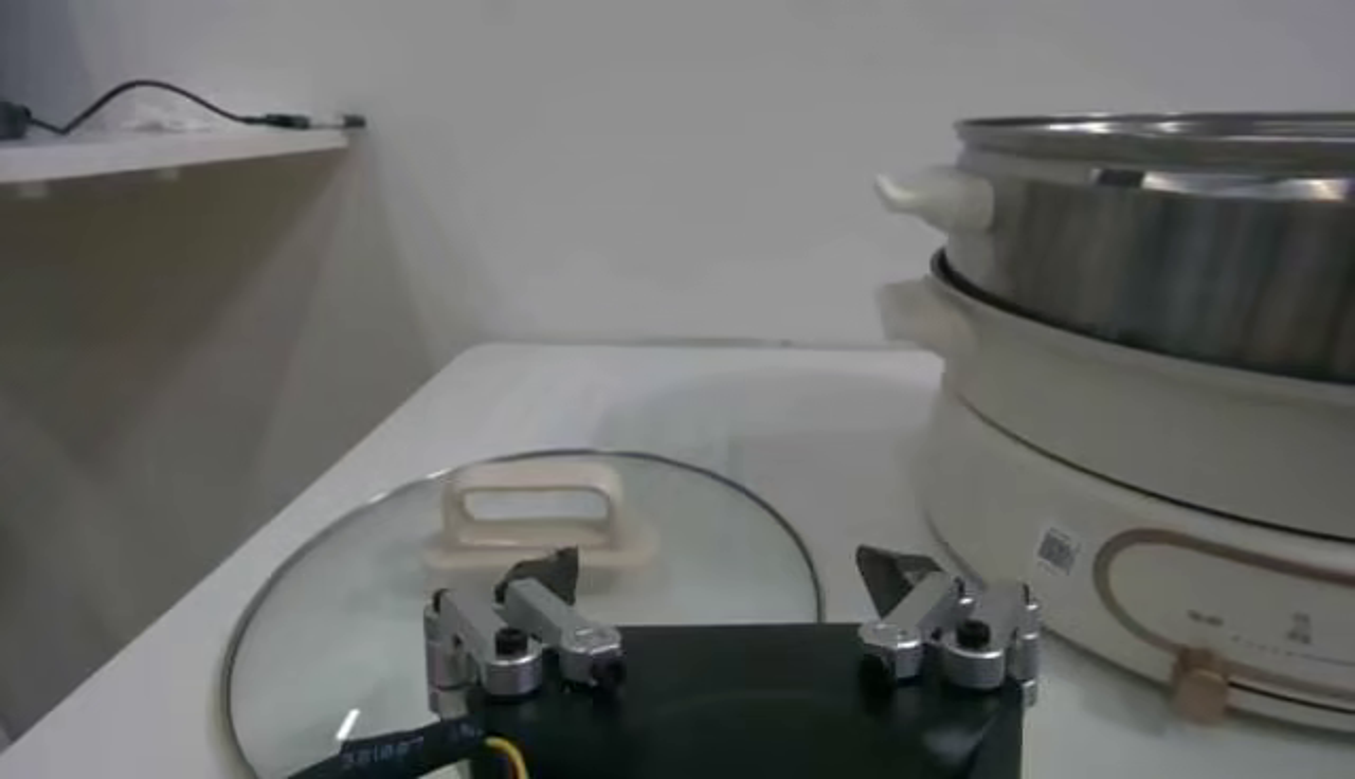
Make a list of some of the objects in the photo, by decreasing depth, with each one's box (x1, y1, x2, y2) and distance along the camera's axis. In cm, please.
- white shelf: [0, 129, 347, 188]; 39.2 cm
- glass pot lid: [220, 451, 821, 779]; 32.3 cm
- white electric cooker: [881, 267, 1355, 730]; 26.4 cm
- stainless steel steamer pot: [879, 114, 1355, 383]; 22.5 cm

